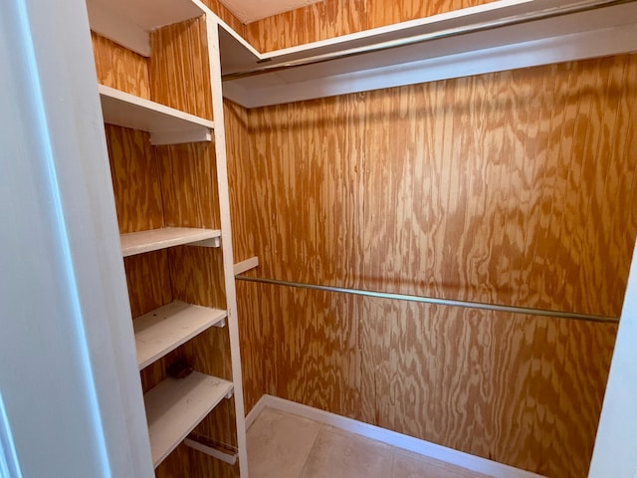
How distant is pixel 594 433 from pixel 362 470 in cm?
116

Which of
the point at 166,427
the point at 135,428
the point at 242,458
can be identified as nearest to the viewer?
the point at 135,428

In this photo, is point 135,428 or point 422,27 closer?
point 135,428

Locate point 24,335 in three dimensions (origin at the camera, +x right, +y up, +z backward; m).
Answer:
(-0.37, -0.12, -0.33)

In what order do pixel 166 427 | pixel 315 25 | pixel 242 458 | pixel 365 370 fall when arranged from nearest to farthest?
pixel 166 427
pixel 242 458
pixel 315 25
pixel 365 370

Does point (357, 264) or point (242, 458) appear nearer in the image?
point (242, 458)

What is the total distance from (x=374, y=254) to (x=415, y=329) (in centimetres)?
48

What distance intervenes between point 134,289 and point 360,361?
1.29 m

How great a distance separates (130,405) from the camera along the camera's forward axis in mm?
493

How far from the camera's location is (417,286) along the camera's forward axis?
1.43 m

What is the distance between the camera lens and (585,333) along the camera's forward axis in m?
1.21

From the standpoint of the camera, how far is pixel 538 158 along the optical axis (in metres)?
1.18

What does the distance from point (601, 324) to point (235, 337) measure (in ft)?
5.37

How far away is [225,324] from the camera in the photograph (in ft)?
3.32

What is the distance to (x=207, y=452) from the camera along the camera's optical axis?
3.78 ft

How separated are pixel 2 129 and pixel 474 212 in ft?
4.97

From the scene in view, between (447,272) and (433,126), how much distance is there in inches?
29.4

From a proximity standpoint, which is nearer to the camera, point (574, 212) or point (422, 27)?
point (422, 27)

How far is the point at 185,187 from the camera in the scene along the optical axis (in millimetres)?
980

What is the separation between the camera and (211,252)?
3.21 feet

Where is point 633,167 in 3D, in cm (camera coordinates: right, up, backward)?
(130, 29, -107)

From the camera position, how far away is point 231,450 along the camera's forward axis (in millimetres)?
1116

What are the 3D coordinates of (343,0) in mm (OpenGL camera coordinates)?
(124, 1161, -1264)
